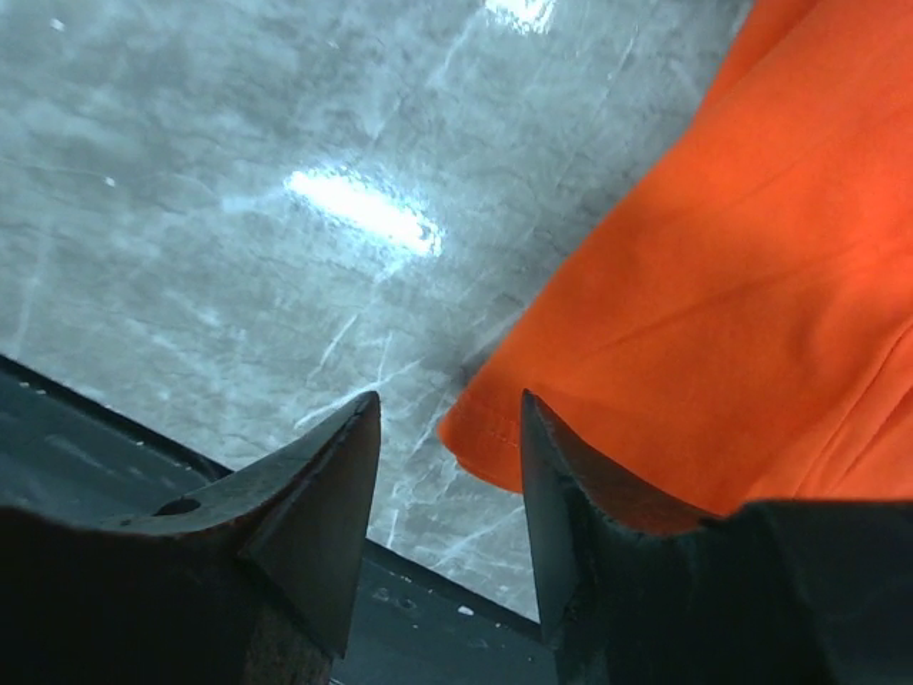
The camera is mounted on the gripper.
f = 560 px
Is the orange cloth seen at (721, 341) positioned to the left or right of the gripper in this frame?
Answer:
right
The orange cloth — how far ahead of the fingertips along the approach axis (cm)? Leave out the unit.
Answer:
2.0
